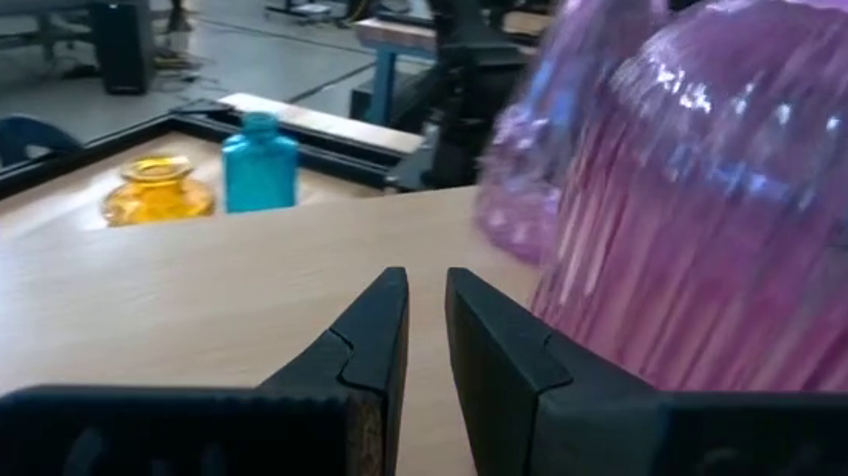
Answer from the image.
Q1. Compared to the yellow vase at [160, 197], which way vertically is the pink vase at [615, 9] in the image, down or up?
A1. Up

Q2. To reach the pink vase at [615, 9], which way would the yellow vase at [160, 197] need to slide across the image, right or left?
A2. Right

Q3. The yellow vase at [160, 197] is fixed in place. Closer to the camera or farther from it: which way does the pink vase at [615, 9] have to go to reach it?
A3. Farther

